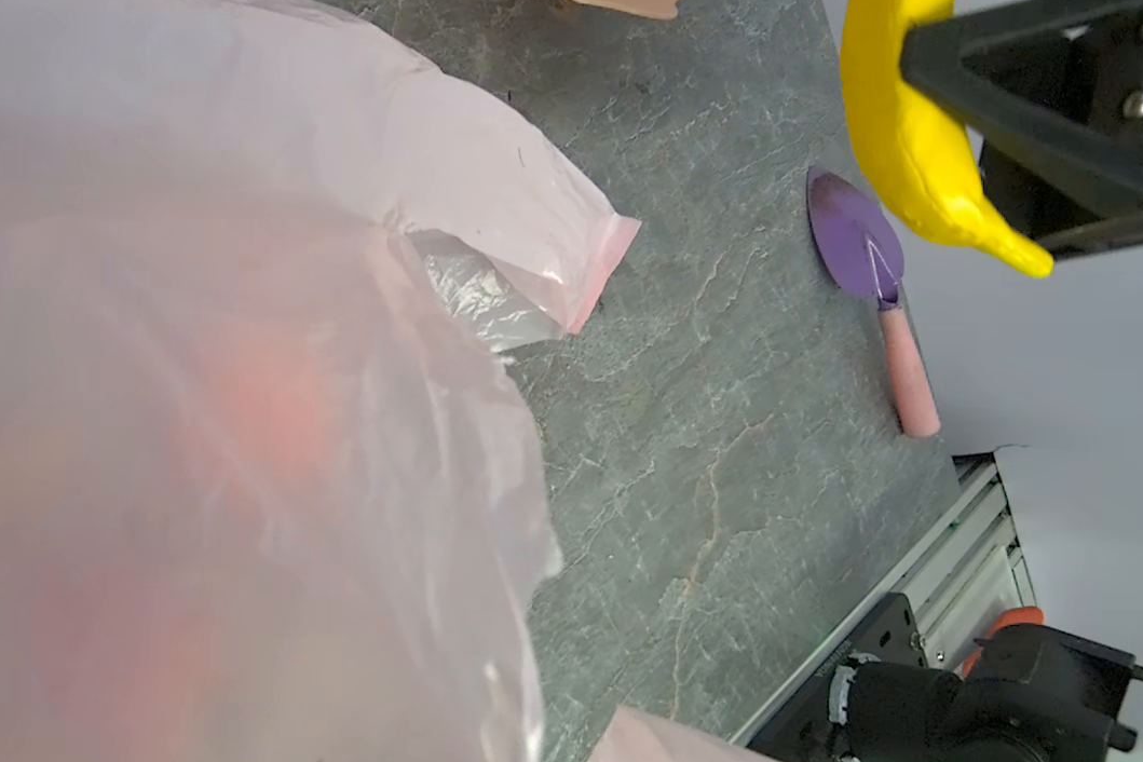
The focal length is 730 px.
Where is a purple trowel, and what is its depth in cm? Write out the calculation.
Location: (851, 231)
Edges: (823, 169), (937, 412)
Apparent size = √((937 − 823)² + (412 − 169)²) = 268 px
Real size ≈ 19.8 cm
Distance from the camera = focal length × real size / apparent size = 730 × 19.8 / 268 = 53.9 cm
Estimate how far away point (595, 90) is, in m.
0.425
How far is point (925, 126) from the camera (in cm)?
21.2
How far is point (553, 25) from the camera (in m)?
0.411
